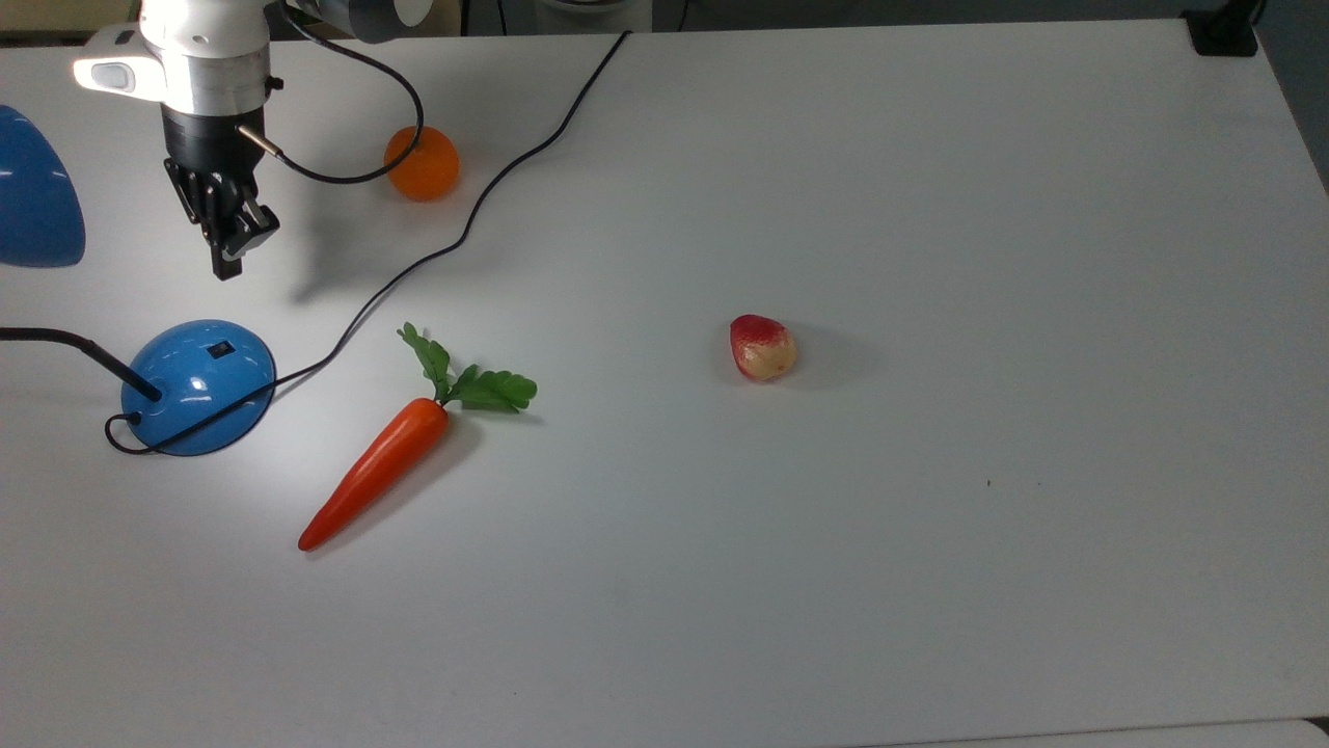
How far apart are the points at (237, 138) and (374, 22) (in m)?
0.144
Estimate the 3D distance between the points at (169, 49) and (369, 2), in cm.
14.3
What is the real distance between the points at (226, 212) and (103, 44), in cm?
15.0
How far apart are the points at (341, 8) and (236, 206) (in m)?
0.189
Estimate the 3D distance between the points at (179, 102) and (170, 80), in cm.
1.7
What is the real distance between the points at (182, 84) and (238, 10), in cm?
7.0
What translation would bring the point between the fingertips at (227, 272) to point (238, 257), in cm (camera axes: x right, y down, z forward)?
1.8, -1.2, -1.9
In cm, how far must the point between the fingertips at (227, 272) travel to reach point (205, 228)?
5.2
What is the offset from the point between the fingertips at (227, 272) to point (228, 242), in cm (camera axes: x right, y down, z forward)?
2.6, -2.0, -5.3
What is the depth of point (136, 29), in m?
0.698
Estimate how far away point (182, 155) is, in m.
0.725
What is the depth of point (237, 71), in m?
0.683
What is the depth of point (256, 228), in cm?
76.3
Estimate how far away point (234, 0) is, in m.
0.649
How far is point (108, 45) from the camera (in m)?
0.682
